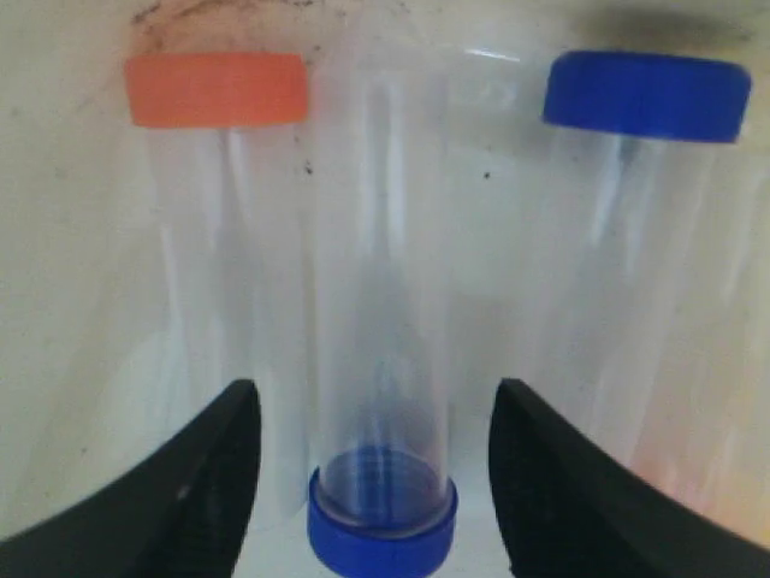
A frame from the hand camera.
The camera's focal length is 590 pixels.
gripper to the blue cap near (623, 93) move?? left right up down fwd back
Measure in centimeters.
4 right, 6 up, 0 forward
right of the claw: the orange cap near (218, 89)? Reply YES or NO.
NO
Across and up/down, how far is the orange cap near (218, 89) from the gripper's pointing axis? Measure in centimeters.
3 left, 6 up
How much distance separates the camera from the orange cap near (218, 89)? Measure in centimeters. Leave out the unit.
11
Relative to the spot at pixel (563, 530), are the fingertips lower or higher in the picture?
higher
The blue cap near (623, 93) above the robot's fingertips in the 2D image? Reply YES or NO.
YES
